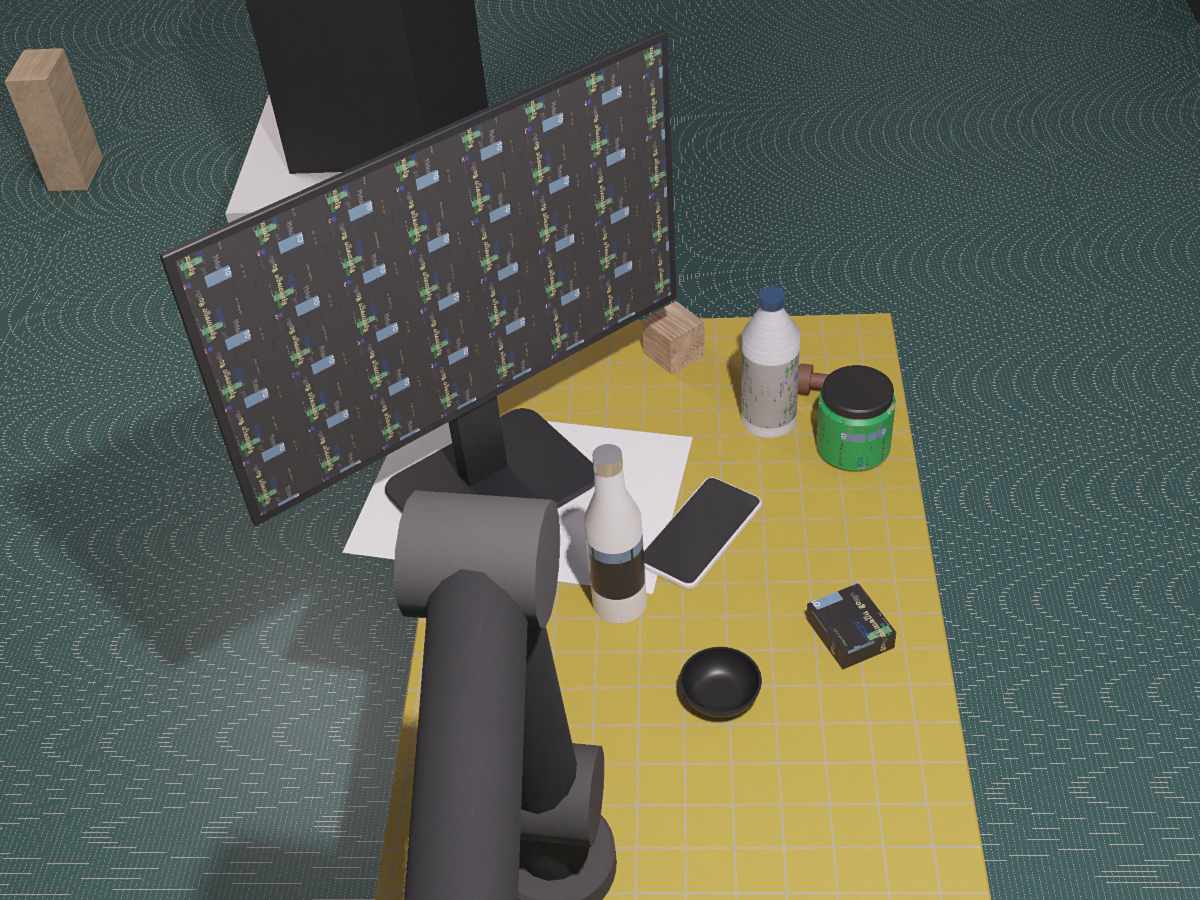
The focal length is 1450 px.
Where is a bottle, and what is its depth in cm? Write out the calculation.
Location: (614, 541)
Endpoints: (585, 535), (642, 531)
Size in pixels = √((642 − 585)² + (535 − 531)²) = 57 px
Actual size ≈ 5.9 cm
Depth = focal length × actual size / size in pixels = 1450 × 5.9 / 57 = 150.1 cm
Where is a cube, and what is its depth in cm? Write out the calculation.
Location: (673, 337)
Endpoints: (644, 353), (703, 321)
Size in pixels = √((703 − 644)² + (353 − 321)²) = 67 px
Actual size ≈ 8.9 cm
Depth = focal length × actual size / size in pixels = 1450 × 8.9 / 67 = 192.6 cm
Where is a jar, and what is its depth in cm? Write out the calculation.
Location: (855, 417)
Endpoints: (853, 469), (859, 365)
Size in pixels = √((859 − 853)² + (469 − 365)²) = 104 px
Actual size ≈ 12.3 cm
Depth = focal length × actual size / size in pixels = 1450 × 12.3 / 104 = 171.5 cm
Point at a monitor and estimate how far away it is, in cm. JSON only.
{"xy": [438, 291], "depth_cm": 150.6}
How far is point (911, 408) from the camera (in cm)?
271.1
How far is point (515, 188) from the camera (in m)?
1.49
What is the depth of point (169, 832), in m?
2.17
